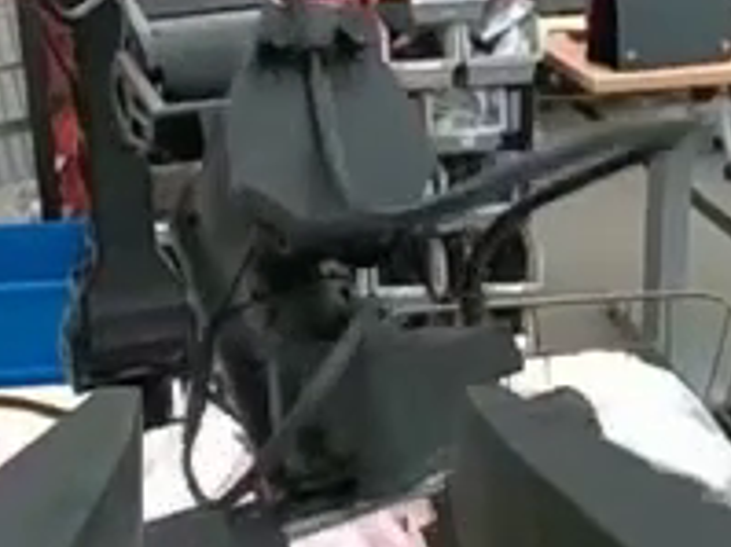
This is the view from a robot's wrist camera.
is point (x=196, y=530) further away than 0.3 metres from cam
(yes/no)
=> yes
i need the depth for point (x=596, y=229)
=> roughly 3.74 metres
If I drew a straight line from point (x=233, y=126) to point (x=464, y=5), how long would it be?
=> roughly 2.00 metres
